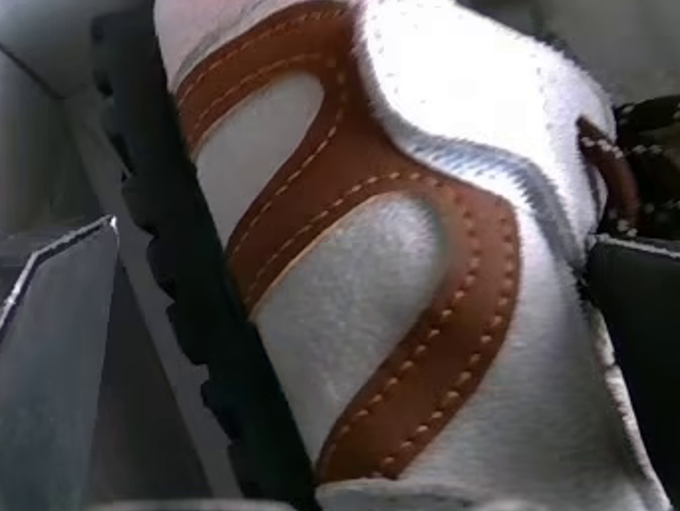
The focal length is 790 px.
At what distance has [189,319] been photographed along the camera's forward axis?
0.112m

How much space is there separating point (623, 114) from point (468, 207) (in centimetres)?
4.7

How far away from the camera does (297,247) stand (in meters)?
0.098

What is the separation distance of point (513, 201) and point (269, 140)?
0.107ft

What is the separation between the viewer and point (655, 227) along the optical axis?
0.119 m

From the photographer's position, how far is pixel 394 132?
9.5 centimetres

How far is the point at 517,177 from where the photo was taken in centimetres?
9.9

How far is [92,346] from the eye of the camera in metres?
0.097

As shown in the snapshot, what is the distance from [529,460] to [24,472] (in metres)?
0.053

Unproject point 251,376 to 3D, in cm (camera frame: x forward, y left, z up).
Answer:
(10.5, 1.2, -1.6)

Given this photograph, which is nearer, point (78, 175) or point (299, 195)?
point (299, 195)

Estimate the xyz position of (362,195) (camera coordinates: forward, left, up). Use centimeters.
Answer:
(9.5, -0.3, 0.7)

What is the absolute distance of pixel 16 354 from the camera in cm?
6.9

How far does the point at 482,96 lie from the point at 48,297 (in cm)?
5.9

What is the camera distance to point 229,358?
10.8 cm

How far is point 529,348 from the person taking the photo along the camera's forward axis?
3.59 inches

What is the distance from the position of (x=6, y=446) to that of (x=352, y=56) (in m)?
0.060

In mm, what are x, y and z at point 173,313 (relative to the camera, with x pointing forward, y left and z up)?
(114, 24, -8)

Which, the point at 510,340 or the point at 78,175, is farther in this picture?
the point at 78,175
